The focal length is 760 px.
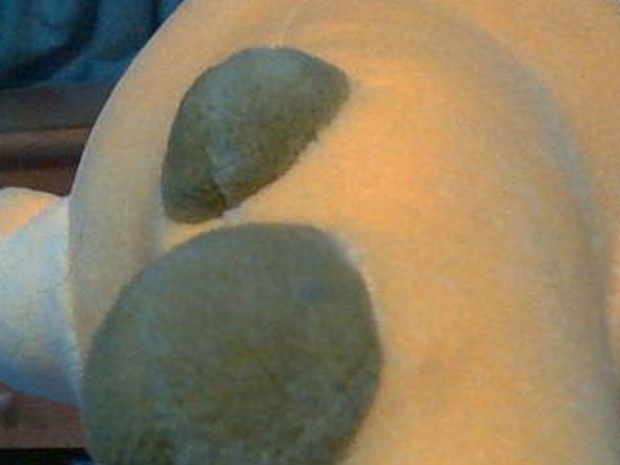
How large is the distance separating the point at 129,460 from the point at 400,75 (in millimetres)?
46

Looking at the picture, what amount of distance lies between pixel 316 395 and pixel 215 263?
0.042 ft

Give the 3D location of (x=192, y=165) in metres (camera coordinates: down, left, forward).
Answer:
(-0.006, 0.011, 0.070)

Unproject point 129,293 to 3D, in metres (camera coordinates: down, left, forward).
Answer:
(0.005, 0.014, 0.059)

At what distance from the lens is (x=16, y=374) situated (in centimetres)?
14.7

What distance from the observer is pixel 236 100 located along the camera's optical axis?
6.9 cm

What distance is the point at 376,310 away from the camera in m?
0.060

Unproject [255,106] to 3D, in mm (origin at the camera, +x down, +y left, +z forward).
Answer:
(-11, 5, 69)

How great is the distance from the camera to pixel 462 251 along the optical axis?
0.216 feet

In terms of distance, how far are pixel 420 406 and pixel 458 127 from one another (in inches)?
1.16

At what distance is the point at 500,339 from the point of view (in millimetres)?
64

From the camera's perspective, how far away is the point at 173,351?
5.4cm

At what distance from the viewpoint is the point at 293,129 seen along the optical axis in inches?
2.72

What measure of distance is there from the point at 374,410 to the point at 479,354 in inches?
0.42

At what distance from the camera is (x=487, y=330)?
63mm

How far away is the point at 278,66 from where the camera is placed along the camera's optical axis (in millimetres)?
71

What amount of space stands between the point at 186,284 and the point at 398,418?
19 mm
